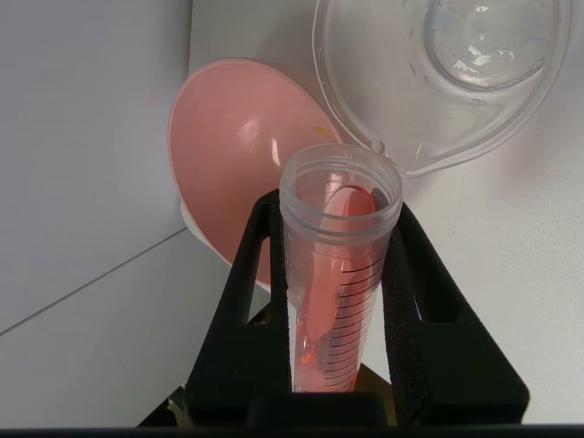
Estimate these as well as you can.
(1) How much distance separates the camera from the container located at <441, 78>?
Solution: Depth: 22.0 cm.
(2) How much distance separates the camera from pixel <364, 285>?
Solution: Depth: 11.1 cm.
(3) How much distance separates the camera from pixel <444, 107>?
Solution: Depth: 22.8 cm.
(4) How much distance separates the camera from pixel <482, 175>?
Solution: Depth: 23.4 cm.
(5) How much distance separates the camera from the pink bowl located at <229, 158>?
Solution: Depth: 29.9 cm.
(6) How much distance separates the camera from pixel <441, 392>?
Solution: Depth: 6.4 cm.
